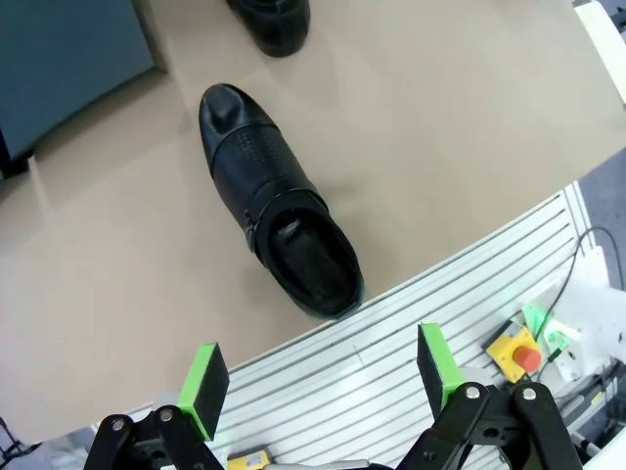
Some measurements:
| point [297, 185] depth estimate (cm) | 31 |
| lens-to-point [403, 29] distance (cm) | 39 |
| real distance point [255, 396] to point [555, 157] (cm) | 59 |
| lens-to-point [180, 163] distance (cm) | 37 |
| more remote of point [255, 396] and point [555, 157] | point [255, 396] |
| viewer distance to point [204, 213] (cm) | 38 |
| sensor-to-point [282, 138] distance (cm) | 35 |
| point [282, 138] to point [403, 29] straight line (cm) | 22 |
